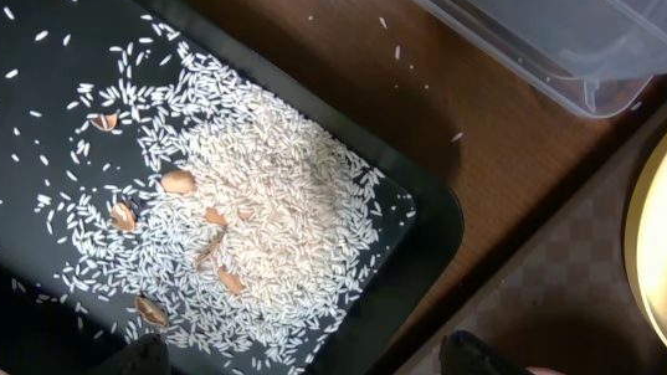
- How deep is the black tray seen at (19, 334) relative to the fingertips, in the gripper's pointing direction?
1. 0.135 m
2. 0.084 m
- 2
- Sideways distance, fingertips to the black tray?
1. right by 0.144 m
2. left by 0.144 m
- 2
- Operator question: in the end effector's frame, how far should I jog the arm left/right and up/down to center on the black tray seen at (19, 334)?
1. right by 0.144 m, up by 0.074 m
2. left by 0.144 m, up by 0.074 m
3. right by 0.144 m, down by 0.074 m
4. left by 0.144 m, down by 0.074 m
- 4
